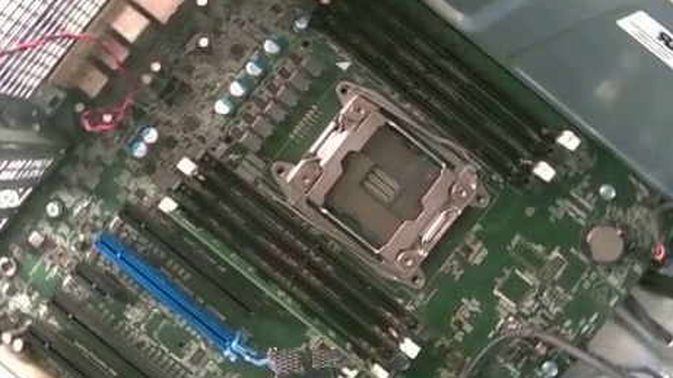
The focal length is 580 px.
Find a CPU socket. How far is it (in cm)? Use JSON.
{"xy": [383, 184], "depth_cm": 31.1}
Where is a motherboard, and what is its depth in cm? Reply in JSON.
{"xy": [314, 171], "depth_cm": 30.9}
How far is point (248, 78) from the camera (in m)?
0.313
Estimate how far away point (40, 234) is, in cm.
31.3
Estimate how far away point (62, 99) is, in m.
0.291
